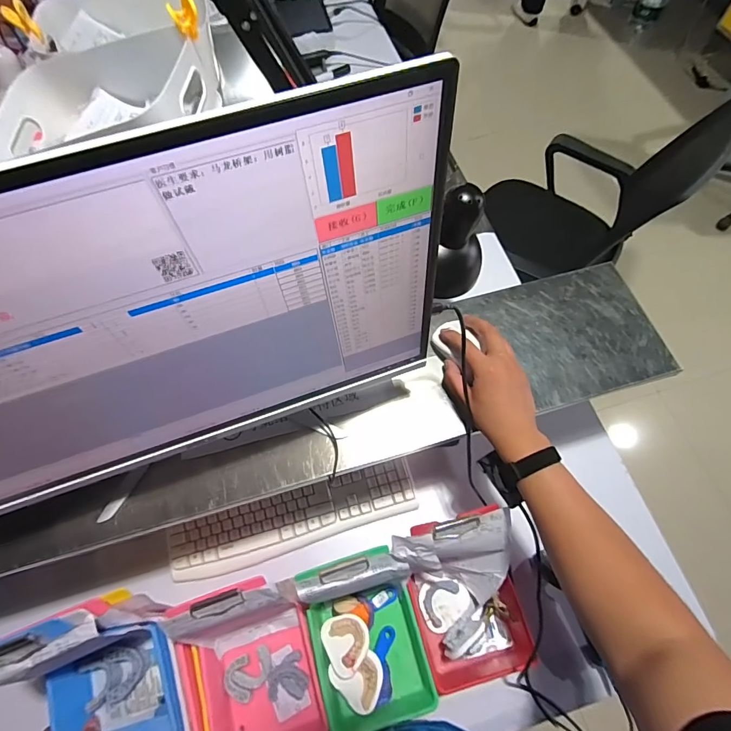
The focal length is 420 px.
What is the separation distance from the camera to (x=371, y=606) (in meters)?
0.643

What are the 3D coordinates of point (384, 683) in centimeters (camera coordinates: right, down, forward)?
(2.7, 45.6, 59.6)

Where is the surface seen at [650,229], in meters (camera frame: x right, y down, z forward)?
(1.414, -0.677, 2.065)

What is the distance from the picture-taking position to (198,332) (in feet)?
1.054

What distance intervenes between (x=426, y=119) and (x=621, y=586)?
0.441 metres

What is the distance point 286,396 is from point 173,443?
0.406 ft

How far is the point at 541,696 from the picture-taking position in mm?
601

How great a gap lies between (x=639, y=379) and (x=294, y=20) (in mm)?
1387

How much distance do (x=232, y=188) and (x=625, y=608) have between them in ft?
1.578

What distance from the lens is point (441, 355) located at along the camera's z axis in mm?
579

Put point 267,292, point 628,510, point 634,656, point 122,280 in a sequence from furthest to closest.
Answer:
point 628,510
point 634,656
point 267,292
point 122,280

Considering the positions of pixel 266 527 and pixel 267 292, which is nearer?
pixel 267 292

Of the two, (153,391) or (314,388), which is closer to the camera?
(314,388)

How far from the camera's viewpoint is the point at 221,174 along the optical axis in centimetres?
23.2

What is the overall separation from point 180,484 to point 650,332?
67.5cm

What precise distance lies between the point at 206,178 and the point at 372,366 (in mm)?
267

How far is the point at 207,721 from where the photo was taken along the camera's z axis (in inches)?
21.88

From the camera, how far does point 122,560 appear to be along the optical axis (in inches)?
27.50

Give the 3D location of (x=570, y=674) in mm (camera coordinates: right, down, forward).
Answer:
(304, 457, 614)

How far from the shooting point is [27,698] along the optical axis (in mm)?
633

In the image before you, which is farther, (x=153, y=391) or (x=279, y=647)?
(x=153, y=391)

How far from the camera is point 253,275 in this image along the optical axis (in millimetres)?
298

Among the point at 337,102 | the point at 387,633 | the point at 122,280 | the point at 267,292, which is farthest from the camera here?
the point at 387,633
